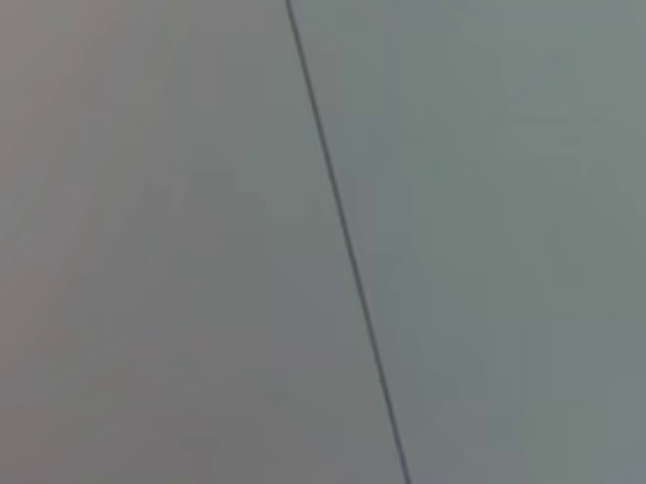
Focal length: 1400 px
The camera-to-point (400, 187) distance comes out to 685 millimetres.
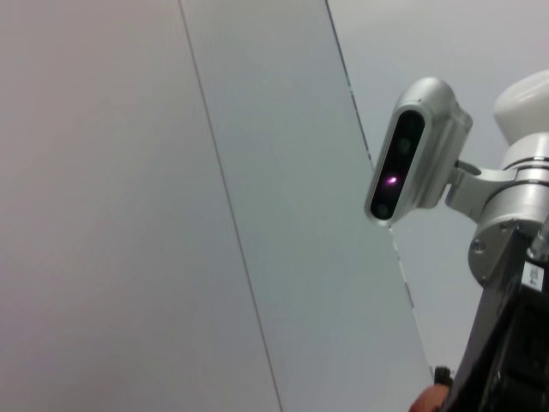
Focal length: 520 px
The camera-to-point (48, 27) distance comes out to 522 millimetres.
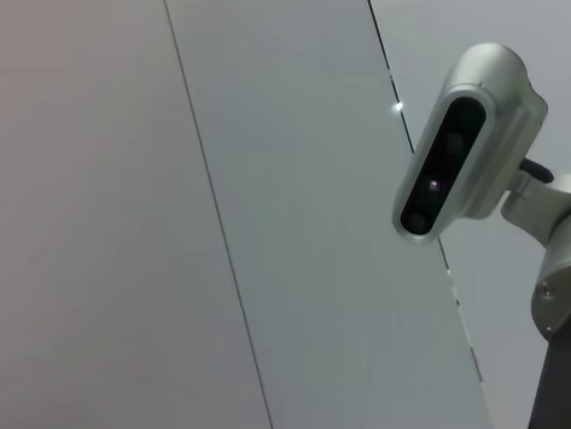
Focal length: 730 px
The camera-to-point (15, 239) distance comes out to 500 millimetres.
